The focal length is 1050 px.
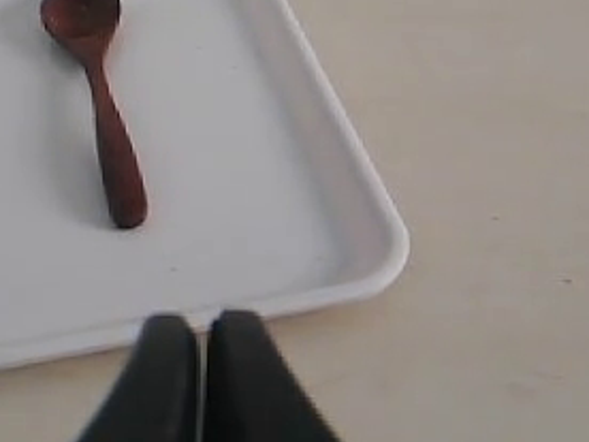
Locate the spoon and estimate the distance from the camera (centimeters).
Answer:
[101, 92], 45.3 centimeters

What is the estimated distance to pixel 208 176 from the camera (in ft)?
1.398

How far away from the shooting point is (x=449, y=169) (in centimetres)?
42.9

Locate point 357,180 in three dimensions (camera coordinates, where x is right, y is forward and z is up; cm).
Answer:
(2.5, 41.5, 1.6)

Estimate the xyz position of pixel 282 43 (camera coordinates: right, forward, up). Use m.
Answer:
(-0.005, 0.496, 0.084)

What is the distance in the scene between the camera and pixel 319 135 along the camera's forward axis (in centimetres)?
44.1

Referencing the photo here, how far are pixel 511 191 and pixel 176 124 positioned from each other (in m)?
0.142

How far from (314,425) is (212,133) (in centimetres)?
35.9

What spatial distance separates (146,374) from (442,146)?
0.352 meters

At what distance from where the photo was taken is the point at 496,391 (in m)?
0.344

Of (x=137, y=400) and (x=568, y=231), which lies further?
(x=568, y=231)

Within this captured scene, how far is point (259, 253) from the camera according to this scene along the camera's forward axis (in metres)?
0.392

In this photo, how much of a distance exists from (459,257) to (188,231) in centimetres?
10.1

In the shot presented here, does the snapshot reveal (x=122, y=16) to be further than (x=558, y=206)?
Yes

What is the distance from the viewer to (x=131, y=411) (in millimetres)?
94

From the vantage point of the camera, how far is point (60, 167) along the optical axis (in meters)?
0.430

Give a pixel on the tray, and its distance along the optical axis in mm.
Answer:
(257, 218), 406 mm

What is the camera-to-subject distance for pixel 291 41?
0.492 metres

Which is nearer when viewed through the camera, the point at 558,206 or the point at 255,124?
the point at 558,206
